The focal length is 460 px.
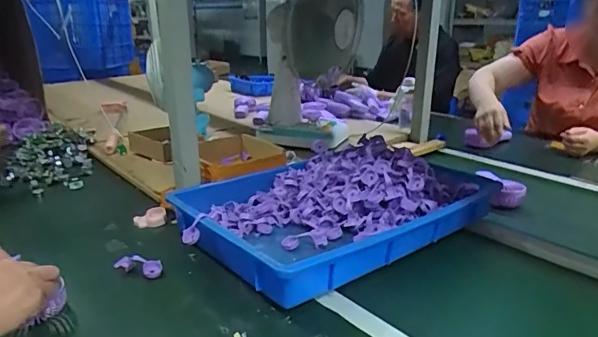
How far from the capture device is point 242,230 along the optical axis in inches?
32.49

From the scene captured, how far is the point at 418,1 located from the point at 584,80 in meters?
0.572

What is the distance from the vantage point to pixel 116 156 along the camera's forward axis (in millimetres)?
1213

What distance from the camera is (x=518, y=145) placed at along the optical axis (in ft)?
4.762

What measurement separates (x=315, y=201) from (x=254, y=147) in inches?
14.01

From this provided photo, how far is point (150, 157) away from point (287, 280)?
74.1cm

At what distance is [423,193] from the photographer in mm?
839

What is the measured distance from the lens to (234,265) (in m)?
0.710

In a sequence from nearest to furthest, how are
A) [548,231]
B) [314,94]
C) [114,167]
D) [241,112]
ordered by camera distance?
1. [548,231]
2. [114,167]
3. [241,112]
4. [314,94]

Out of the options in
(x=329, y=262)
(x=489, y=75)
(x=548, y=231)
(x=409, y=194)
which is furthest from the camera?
(x=489, y=75)

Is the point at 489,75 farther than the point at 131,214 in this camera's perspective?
Yes

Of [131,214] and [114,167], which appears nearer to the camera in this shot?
[131,214]

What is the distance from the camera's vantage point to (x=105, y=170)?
117.7 centimetres

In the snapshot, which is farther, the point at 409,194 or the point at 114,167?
the point at 114,167

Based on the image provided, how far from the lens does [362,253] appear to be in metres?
0.662

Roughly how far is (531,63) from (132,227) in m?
1.250

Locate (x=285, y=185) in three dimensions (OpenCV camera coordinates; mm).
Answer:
(-28, 34, 921)

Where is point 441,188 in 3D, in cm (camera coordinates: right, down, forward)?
(27.2, 3.8, 87.5)

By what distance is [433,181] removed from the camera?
2.803 feet

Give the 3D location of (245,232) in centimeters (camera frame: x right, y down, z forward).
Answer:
(-9.7, 11.6, 82.6)

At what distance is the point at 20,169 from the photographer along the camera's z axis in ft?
3.788

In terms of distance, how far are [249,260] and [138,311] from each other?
7.04 inches

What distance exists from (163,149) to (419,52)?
78.3 cm
